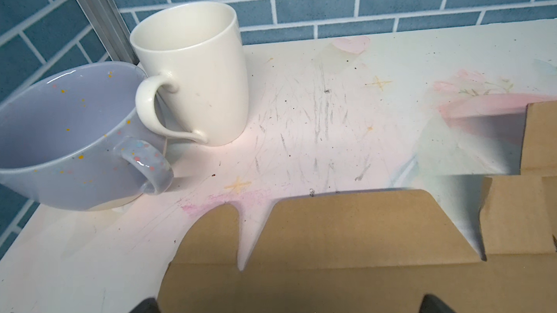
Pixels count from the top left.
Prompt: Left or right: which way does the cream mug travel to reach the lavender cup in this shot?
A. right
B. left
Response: B

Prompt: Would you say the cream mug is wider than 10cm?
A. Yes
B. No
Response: B

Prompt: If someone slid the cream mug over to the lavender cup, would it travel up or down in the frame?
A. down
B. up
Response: A

